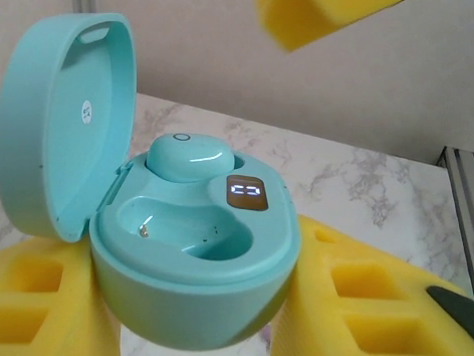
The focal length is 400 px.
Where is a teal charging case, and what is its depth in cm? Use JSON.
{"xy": [194, 282], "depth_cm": 5.7}
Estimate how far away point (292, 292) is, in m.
0.064
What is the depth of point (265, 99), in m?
0.789
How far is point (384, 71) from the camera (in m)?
0.672
